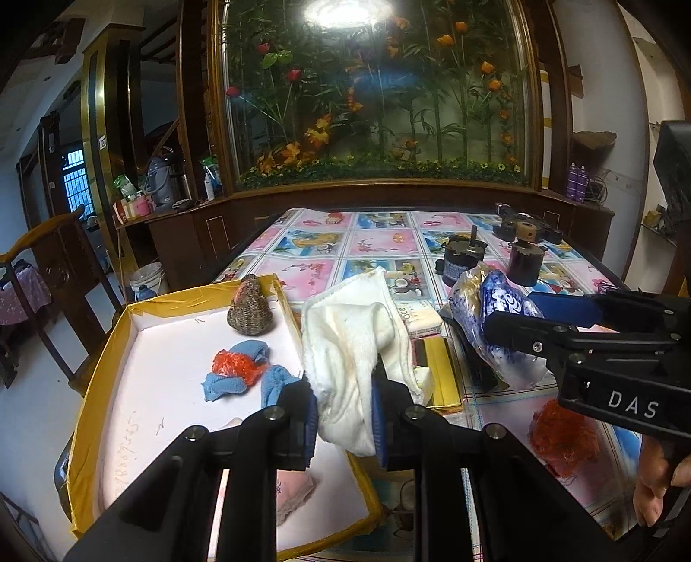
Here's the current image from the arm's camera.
the point at (185, 310) depth from viewpoint	32.1 cm
depth order the point at (210, 409) vs the point at (264, 86) - farther	the point at (264, 86)
Euclidean the point at (406, 460)–the point at (264, 86)	165.6 cm
depth to the point at (252, 378)	23.0 cm
estimated 3D distance, the point at (360, 505) to the point at (210, 409)	15.7 cm
nearest pick (the point at (349, 164), the point at (406, 460))	the point at (406, 460)
true distance the point at (349, 164) to the point at (185, 310)	127.4 cm
